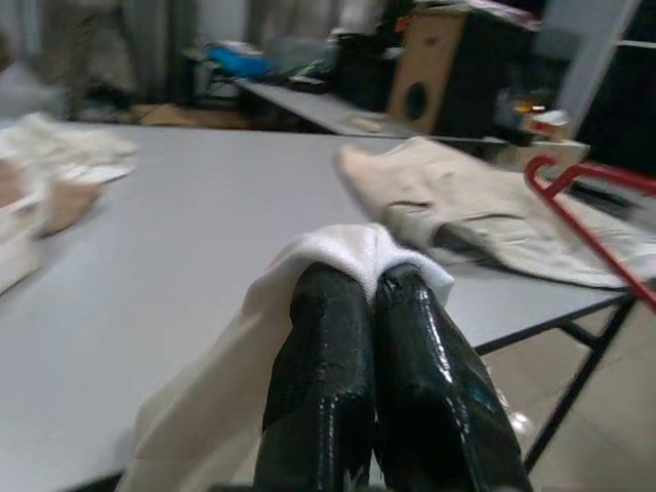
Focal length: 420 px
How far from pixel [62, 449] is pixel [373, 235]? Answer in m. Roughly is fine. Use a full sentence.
The estimated distance from pixel [62, 449] to pixel [373, 235] is 0.23 meters.
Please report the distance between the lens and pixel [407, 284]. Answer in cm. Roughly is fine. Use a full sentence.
Pixel [407, 284] is at a depth of 8 centimeters.
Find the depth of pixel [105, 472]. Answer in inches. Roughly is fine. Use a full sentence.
From where the picture was taken, pixel [105, 472] is about 8 inches away.
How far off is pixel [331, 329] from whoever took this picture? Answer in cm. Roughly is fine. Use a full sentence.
The range from the camera to pixel [331, 329] is 6 centimeters.
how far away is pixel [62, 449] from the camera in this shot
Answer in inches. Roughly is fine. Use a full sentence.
In camera coordinates, pixel [62, 449] has a depth of 9 inches.
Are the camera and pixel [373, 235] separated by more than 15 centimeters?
No.
